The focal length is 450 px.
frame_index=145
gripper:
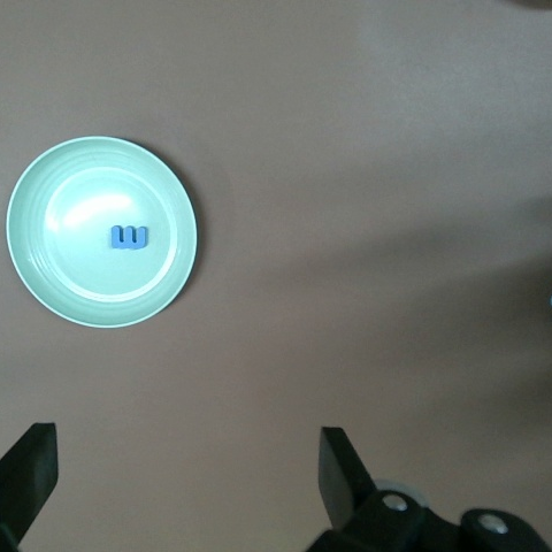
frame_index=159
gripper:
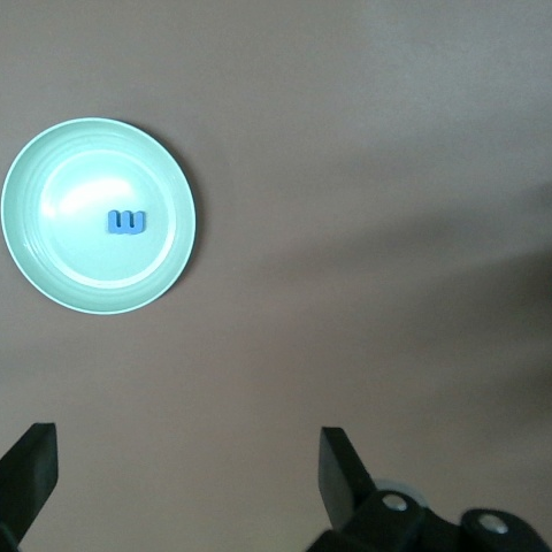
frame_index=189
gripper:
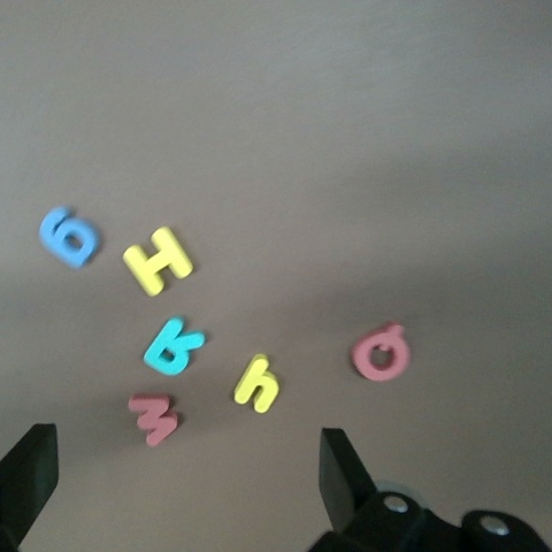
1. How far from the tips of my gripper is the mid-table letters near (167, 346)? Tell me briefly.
approx 114 mm
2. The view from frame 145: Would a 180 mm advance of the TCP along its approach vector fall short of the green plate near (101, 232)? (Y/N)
Y
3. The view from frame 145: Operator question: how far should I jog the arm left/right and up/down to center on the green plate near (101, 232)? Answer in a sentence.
116 mm left and 86 mm up should do it.
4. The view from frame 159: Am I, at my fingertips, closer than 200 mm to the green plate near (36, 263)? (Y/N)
N
